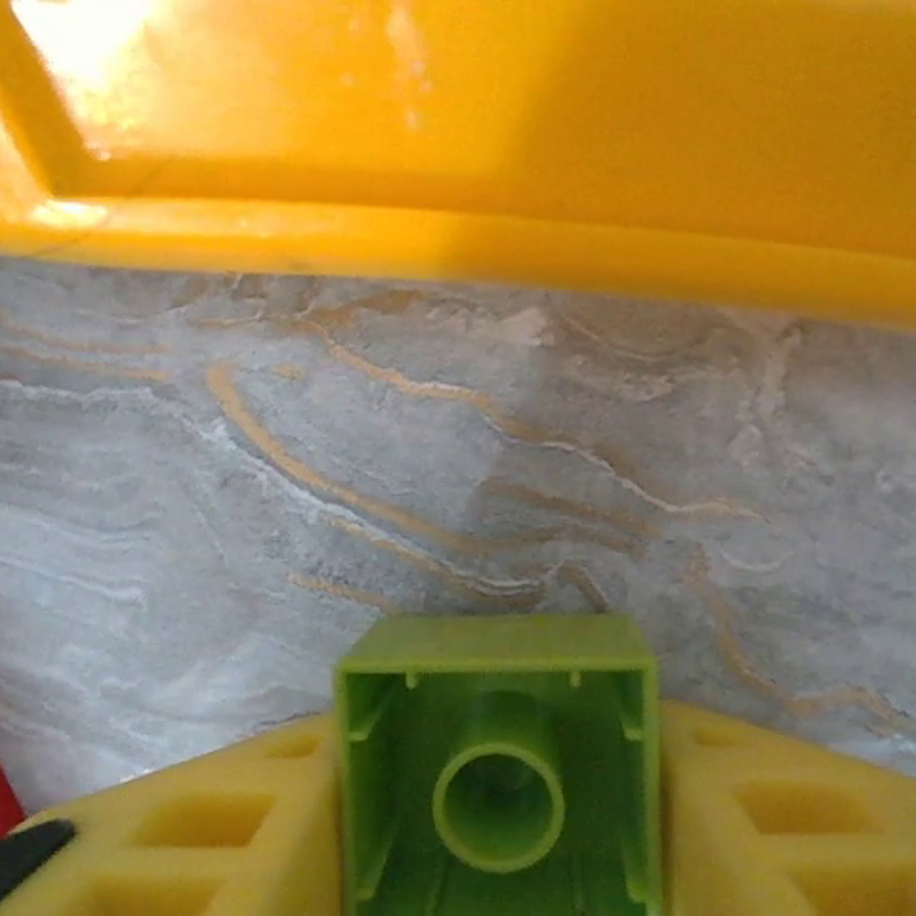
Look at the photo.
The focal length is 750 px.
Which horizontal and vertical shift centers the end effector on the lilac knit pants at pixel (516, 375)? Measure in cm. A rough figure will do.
I'd need a view that shows the lilac knit pants, and this one doesn't.
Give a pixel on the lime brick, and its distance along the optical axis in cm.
(499, 781), 9 cm
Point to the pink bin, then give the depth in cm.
I can't find the pink bin in this picture.
